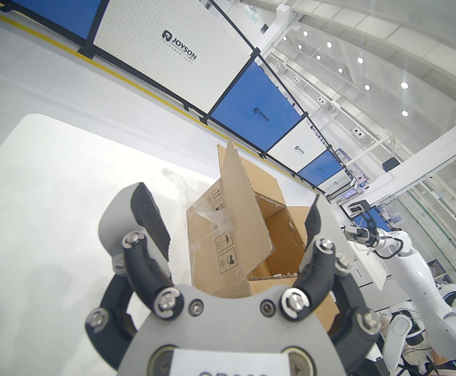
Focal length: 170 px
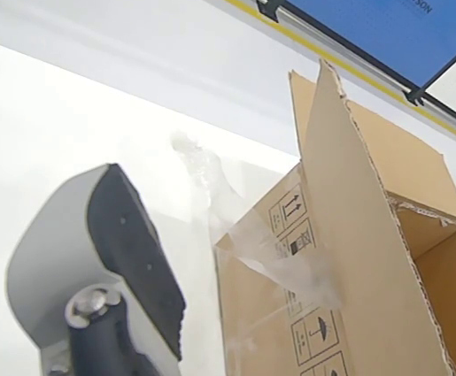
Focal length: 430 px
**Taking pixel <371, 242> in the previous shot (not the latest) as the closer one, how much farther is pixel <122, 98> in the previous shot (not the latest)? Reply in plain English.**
1.05 m.

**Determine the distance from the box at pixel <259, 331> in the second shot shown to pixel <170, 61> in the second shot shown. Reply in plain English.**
They're about 1.56 m apart.

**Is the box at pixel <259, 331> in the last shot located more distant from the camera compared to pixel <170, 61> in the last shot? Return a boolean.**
False

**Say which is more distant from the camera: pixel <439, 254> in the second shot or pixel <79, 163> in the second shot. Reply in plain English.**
Pixel <439, 254> in the second shot, by depth.

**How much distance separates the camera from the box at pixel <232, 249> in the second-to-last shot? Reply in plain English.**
It's about 0.31 m away.

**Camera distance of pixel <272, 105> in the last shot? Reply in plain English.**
I'd say 2.05 m.

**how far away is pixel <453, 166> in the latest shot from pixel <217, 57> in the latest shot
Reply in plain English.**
roughly 2.09 m

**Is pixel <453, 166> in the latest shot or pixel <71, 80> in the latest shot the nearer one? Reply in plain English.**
Pixel <71, 80> in the latest shot is closer to the camera.

